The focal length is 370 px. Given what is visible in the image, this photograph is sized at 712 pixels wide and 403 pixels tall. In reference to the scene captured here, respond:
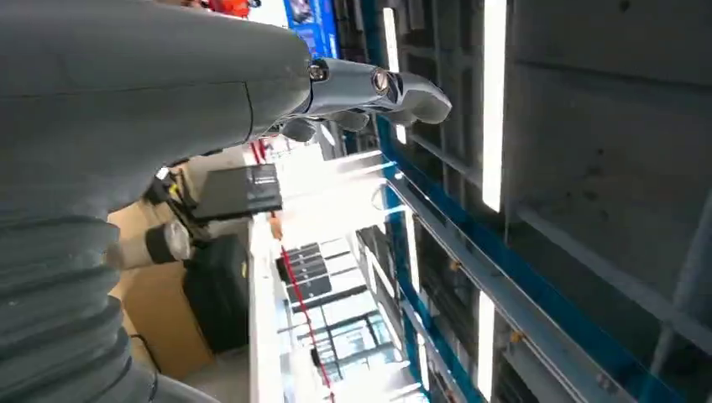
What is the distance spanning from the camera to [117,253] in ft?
2.581
